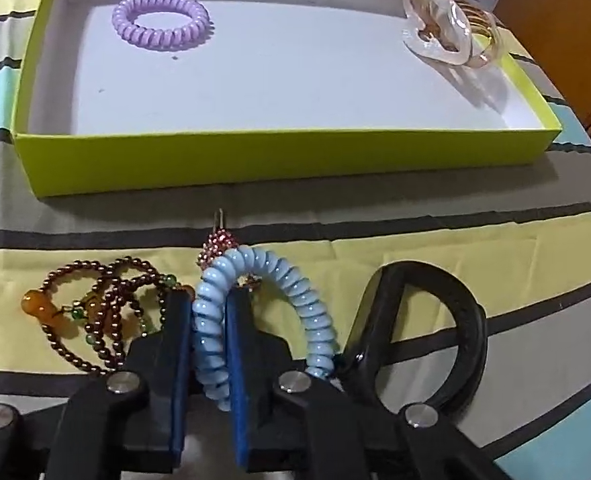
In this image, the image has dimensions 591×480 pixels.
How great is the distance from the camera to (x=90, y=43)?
0.579 ft

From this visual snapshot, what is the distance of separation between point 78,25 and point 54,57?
36mm

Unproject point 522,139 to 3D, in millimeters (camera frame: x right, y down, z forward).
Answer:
(126, -49, 196)

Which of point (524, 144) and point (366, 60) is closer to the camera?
point (524, 144)

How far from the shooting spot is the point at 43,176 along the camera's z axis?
12.3 centimetres

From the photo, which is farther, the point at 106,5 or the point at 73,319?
the point at 106,5

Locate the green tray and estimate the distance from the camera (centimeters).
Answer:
[280, 156], 15.0 centimeters

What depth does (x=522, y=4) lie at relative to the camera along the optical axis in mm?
983

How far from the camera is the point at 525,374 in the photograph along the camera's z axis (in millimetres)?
160

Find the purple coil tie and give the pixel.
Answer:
(162, 22)

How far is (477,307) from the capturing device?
0.151 meters

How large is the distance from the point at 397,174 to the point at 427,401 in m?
0.103

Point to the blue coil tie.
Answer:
[260, 304]

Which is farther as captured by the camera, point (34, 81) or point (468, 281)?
point (468, 281)

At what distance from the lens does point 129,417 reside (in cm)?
6.9

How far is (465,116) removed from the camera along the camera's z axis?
9.12 inches

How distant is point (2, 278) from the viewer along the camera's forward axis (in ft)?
0.378

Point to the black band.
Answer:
(434,331)

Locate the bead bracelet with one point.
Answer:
(92,311)

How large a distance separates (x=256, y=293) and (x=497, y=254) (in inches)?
4.79

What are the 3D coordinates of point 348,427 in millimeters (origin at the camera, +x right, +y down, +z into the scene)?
(11, 34, 70)

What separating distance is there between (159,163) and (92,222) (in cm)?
3.4
